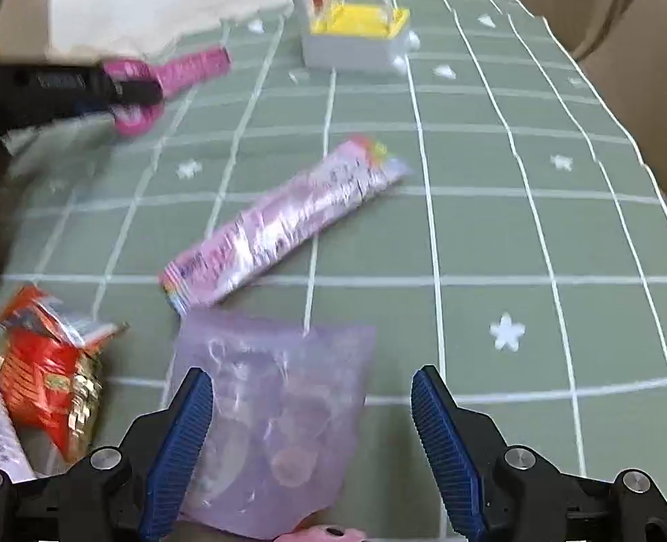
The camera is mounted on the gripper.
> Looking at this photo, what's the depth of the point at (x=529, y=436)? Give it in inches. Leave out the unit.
4.9
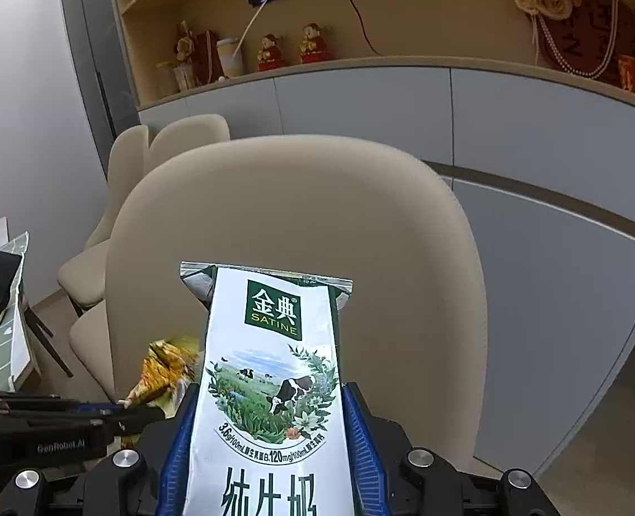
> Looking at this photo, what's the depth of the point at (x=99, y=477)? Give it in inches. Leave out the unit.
2.1
